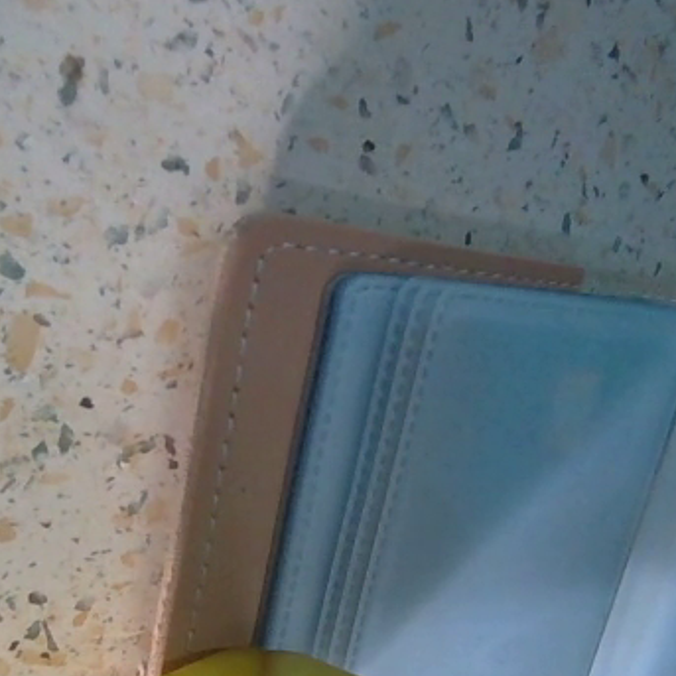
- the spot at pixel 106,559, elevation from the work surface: 0 inches.
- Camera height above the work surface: 3 inches.
